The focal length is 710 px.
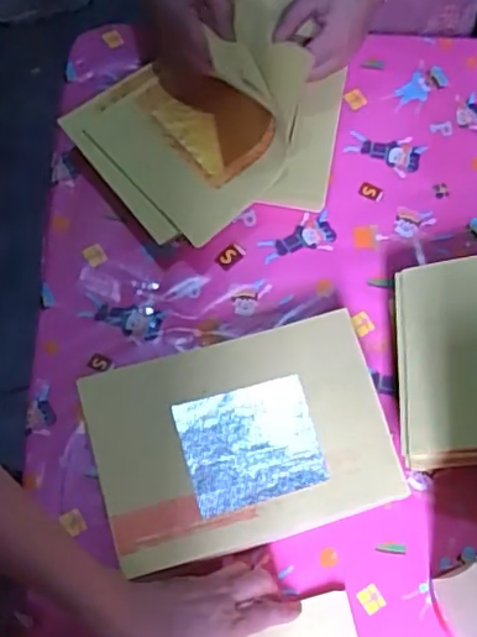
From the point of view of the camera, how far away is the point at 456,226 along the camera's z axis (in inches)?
27.30

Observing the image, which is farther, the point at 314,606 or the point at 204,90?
the point at 204,90

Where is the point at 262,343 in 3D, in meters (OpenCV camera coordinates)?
(0.021, 0.023, 0.579)

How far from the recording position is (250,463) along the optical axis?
0.54 metres

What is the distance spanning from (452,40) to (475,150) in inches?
5.09

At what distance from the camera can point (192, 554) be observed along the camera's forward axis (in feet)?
1.71

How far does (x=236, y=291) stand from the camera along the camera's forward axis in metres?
0.67

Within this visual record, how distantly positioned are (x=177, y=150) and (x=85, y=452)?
291 mm

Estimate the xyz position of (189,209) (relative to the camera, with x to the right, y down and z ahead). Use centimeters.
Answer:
(-4.2, -9.5, 66.6)

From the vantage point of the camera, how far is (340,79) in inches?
27.36

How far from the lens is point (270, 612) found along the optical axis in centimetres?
51.2

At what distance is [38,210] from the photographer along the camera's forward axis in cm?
162.3

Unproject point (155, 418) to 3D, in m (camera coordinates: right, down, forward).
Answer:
(-0.065, 0.081, 0.557)

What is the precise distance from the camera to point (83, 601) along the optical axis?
434 millimetres

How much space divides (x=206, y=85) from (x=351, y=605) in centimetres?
48.9

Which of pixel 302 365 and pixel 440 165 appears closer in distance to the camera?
pixel 302 365

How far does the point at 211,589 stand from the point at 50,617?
143mm

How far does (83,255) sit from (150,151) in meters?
0.12

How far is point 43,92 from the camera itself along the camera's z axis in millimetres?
1694

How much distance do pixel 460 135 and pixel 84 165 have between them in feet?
1.23
